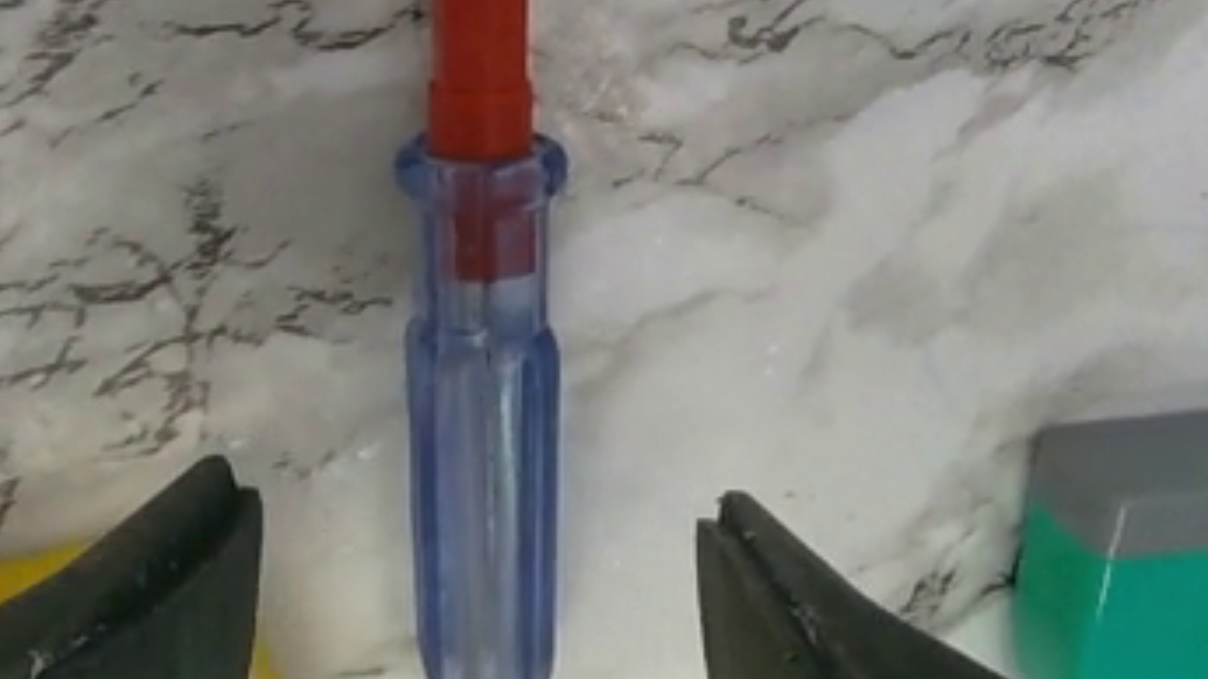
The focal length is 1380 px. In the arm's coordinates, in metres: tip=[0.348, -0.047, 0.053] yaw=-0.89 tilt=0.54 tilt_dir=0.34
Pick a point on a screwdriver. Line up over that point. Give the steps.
Screwdriver: at (477, 176)
Where the gripper would land: (446, 425)
Error right in the picture ≈ 0.005 m
Error up in the picture ≈ 0.032 m
Picture right, in the arm's axes = (cos(yaw), sin(yaw)) = (cos(-0.89), sin(-0.89)) = (0.629, -0.777)
Picture up, in the arm's axes = (-sin(yaw), cos(yaw)) = (0.777, 0.629)
Move = error right * picture right + error up * picture up = 0.005 * (0.629, -0.777) + 0.032 * (0.777, 0.629) = (0.028, 0.016) m
Goal = tip + move = (0.348, -0.047) + (0.028, 0.016) = (0.376, -0.031) m
Length of the move = sqrt(0.028^2 + 0.016^2) = 0.032 m
Lined up already (within 0.02 m)? 0.032 >= 0.02, so no
